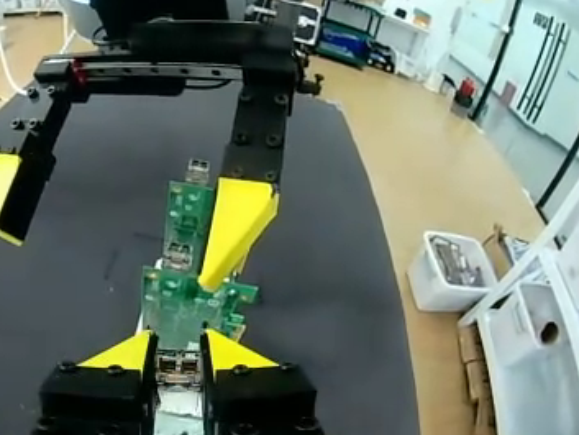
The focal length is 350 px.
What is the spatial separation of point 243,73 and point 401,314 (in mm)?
359

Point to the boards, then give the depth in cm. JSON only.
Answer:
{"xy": [184, 207], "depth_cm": 24.3}

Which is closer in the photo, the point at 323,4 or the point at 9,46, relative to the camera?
the point at 9,46

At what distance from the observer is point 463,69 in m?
3.813

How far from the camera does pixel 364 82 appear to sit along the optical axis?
3189 mm

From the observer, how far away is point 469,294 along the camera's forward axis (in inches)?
54.41

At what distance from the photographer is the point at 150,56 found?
0.452 ft

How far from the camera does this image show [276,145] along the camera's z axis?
0.121 m

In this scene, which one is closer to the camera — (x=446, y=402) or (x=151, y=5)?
(x=151, y=5)

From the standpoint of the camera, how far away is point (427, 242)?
1443mm

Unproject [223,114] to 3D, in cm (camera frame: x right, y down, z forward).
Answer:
(-11.4, -18.8, 60.3)

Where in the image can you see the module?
(177, 386)

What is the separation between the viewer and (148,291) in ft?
0.615

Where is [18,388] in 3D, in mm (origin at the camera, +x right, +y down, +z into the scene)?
(-217, 154, 202)

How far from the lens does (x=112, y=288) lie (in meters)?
0.307

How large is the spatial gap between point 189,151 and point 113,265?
23.0cm

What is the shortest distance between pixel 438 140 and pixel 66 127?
288.6 centimetres

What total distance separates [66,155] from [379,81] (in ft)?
11.465

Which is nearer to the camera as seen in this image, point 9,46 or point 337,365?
point 337,365
